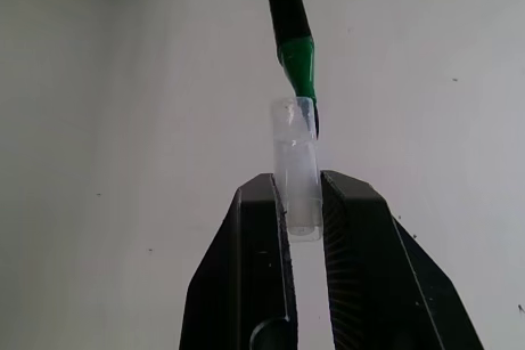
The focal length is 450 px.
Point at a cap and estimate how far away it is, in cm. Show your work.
Location: (294, 167)
Endpoints: (289, 99), (303, 241)
Apparent size = √((303 - 289)² + (241 - 99)²) = 143 px
Real size ≈ 3.3 cm
Distance = focal length × real size / apparent size = 450 × 3.3 / 143 = 10.4 cm
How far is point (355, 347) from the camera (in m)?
0.07
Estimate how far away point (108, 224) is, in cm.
15.0
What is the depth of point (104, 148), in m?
0.16
